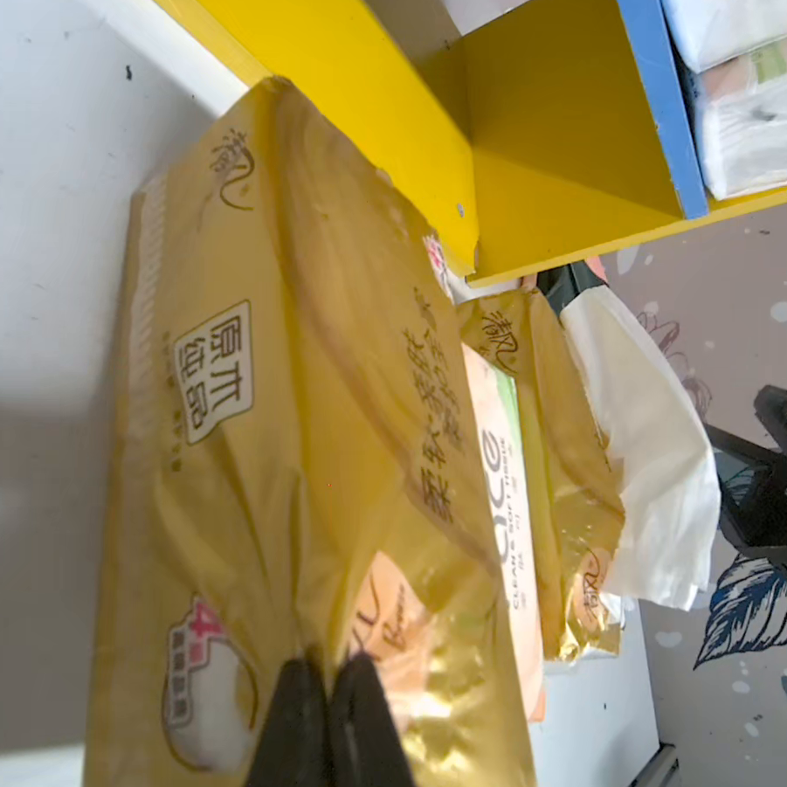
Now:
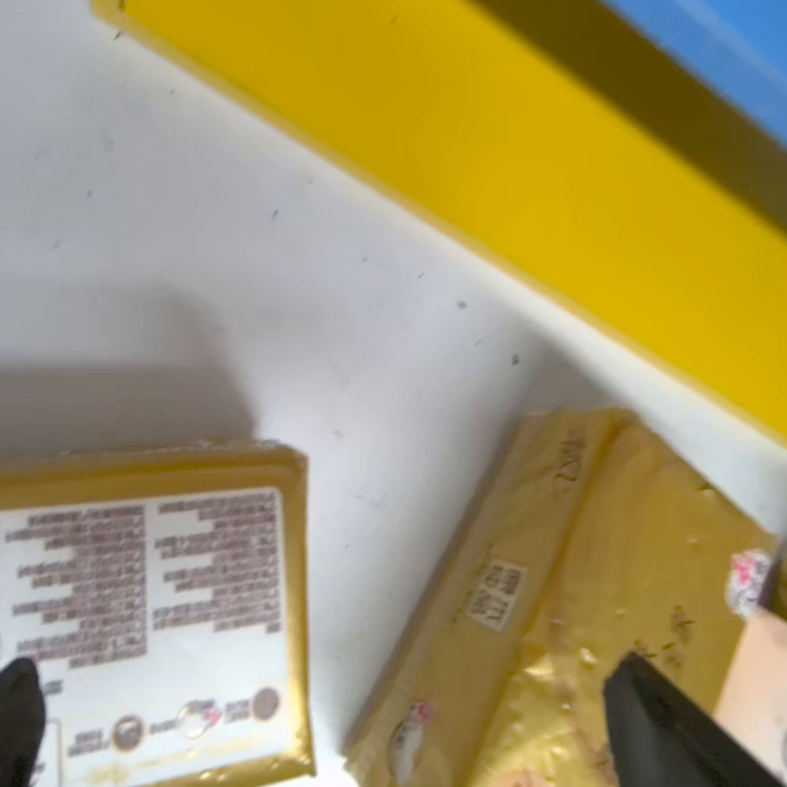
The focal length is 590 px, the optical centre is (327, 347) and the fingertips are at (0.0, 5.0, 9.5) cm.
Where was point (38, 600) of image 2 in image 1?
out of view
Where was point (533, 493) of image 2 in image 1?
[200, 233]
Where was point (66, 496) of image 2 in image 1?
out of view
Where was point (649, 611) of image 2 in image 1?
[399, 294]
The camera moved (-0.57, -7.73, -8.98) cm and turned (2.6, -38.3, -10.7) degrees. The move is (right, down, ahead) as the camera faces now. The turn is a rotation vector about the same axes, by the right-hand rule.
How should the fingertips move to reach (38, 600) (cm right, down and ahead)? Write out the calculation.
In image 1: out of view, so can't triangulate
Depth by eye ≈ 14.2 cm
Right of the camera ≈ -7.0 cm
Down from the camera ≈ 5.7 cm
Offset = (right, down, depth) - fingertips = (-7.0, 5.7, 14.2) - (0.0, 5.0, 9.5) = (-7.0, 0.7, 4.7) cm
Between the fingers? no
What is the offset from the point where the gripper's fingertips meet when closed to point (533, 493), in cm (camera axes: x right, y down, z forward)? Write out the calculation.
In image 1: (200, 233)
Lens distortion: small
Corrected for the turn = (200, 233) rotated by (-2.6, 38.3, 10.7) degrees = (638, 268)
Disparity in y = 268 - 493 = -225 px
Pixels from centre = 268 - 347 = -79 px
Depth = (focal length × move down - pixels from centre × move ahead) / disparity = (590 × (-7.73) - (-79) × (-8.98)) / (-225) = (-4560.7 - 709.42) / (-225) = -5270.12 / (-225) = 23.4 cm
Right of the camera ≈ 8.2 cm
Down from the camera ≈ 5.4 cm
Offset = (right, down, depth) - fingertips = (8.2, 5.4, 23.4) - (0.0, 5.0, 9.5) = (8.2, 0.4, 13.9) cm
Between the fingers? no
